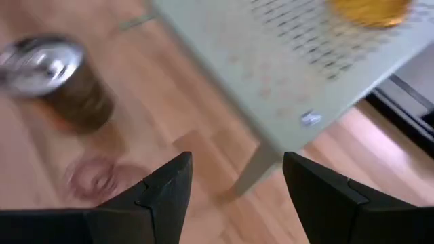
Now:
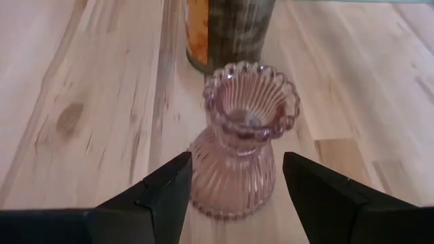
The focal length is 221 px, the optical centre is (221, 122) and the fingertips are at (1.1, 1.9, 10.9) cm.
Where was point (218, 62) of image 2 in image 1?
[81, 123]
